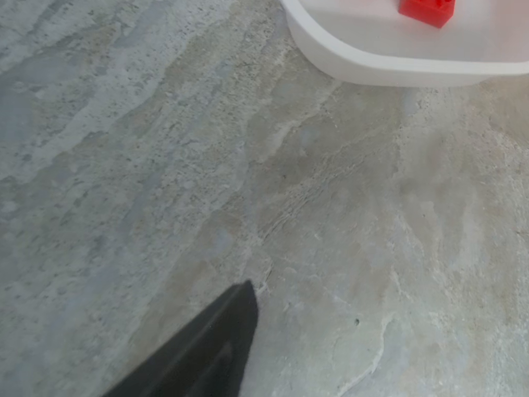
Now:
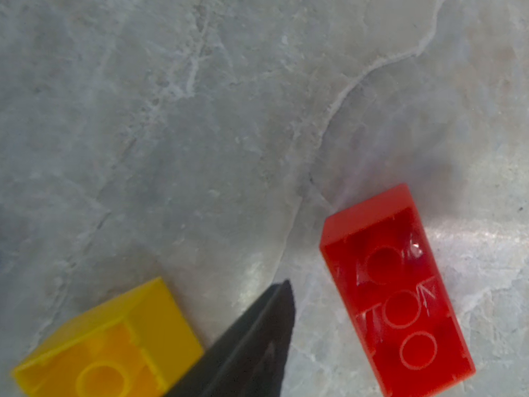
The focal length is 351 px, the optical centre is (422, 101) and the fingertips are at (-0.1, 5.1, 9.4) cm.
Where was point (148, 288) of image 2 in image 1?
out of view
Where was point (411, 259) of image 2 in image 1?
out of view
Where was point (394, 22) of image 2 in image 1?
[354, 351]
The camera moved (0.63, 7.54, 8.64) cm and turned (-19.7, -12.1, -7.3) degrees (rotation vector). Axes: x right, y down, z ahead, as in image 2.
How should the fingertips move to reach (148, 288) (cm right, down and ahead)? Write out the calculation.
Match in image 1: out of view, so can't triangulate
Depth by eye ~ 11.2 cm
Right of the camera ~ -8.8 cm
Down from the camera ~ 5.6 cm
Offset = (right, down, depth) - fingertips = (-8.8, 5.6, 11.2) - (-0.1, 5.1, 9.4) = (-8.7, 0.5, 1.8) cm
If I closed now, would that point be between the fingertips? no
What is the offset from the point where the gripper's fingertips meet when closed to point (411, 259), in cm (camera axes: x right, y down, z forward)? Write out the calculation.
Match in image 1: out of view, so can't triangulate
Depth by eye ~ 11.6 cm
Right of the camera ~ -0.3 cm
Down from the camera ~ 4.9 cm
Offset = (right, down, depth) - fingertips = (-0.3, 4.9, 11.6) - (-0.1, 5.1, 9.4) = (-0.2, -0.2, 2.2) cm
If I closed now, would that point be between the fingertips? no
